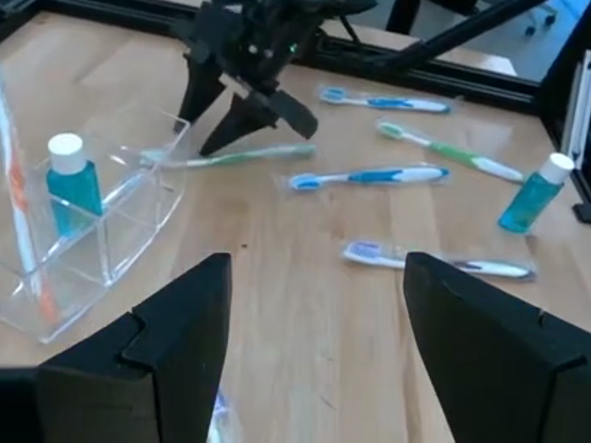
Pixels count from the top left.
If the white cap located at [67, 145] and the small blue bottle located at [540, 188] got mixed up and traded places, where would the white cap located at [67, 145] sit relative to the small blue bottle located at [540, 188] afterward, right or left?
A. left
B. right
B.
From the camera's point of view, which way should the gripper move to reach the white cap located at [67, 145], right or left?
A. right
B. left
B.
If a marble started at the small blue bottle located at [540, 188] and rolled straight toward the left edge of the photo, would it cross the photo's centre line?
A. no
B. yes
B.
